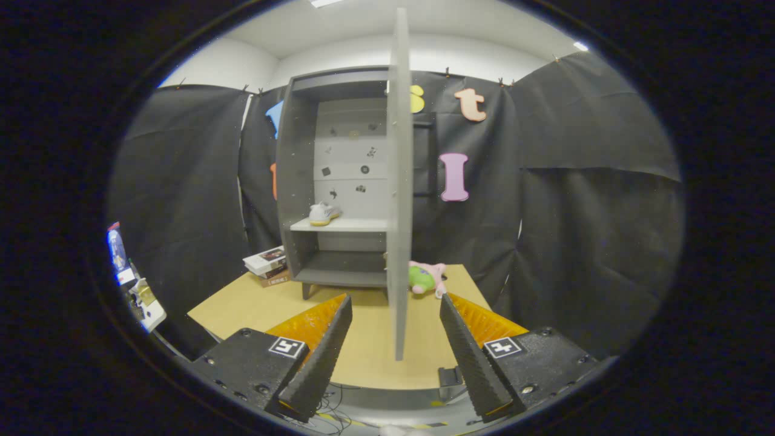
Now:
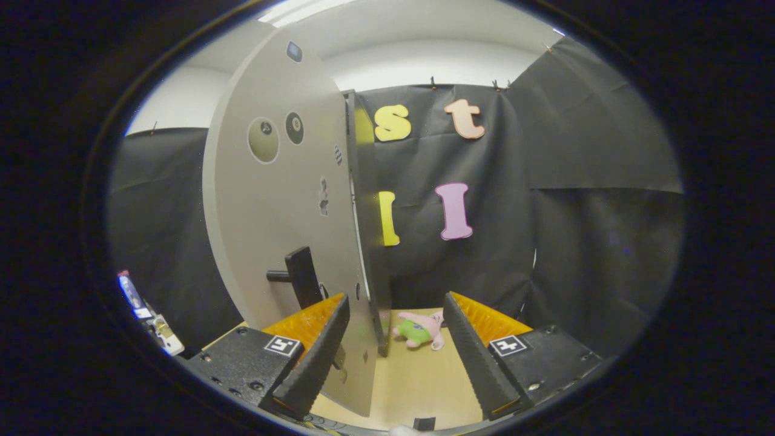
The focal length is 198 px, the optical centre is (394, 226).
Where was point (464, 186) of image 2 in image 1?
[464, 157]
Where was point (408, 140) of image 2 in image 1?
[420, 114]
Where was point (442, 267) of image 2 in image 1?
[438, 228]
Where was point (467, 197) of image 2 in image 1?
[466, 166]
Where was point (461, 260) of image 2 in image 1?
[456, 222]
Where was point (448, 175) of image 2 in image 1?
[452, 147]
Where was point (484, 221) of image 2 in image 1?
[478, 190]
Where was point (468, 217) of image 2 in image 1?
[466, 184]
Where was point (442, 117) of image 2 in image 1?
[451, 100]
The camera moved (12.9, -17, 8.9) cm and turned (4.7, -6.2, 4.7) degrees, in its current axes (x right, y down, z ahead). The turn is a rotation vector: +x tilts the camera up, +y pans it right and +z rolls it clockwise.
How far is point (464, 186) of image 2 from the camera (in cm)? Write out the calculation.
Match in image 1: (464, 157)
Lens distortion: too large to triangulate
Depth by eye ~ 91.5 cm
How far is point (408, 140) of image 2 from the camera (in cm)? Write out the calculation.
Match in image 1: (420, 114)
Lens distortion: too large to triangulate
Depth by eye ~ 91.6 cm
